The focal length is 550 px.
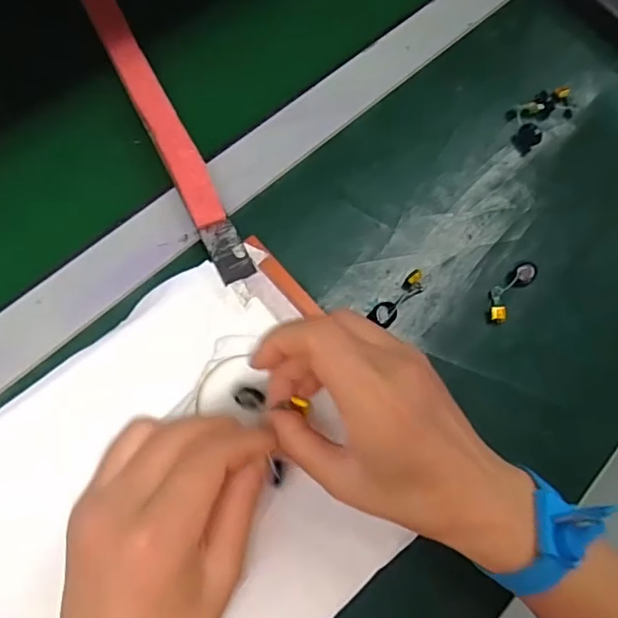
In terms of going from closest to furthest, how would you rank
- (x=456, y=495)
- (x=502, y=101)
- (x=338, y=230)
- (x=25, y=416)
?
1. (x=456, y=495)
2. (x=25, y=416)
3. (x=338, y=230)
4. (x=502, y=101)

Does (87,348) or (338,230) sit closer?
(87,348)

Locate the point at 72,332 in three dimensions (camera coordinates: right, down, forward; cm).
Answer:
(-14.5, 1.5, 33.9)

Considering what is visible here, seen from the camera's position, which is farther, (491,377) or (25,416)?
(491,377)

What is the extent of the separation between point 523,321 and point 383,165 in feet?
0.501

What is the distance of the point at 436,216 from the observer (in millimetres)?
398

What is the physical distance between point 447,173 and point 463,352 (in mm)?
135

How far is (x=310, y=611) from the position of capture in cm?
31.0

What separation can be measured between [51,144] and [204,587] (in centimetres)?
32.2

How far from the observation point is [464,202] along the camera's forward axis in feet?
1.322

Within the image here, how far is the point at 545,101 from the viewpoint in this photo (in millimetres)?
440

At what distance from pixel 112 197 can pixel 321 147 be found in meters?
0.162

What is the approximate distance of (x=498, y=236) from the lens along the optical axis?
397 millimetres

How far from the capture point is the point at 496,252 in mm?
395

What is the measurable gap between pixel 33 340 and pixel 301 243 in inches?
7.21

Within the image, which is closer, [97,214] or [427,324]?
[427,324]

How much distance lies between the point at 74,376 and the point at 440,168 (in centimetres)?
29.2

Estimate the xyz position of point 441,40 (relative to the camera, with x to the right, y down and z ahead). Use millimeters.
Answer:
(109, -220, 453)

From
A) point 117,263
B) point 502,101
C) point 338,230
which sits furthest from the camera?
point 502,101

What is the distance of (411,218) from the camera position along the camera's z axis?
0.397 meters

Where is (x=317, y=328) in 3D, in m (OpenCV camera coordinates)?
(0.004, 0.008, 0.240)

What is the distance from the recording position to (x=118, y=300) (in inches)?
13.82

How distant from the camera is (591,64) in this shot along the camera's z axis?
1.545 ft
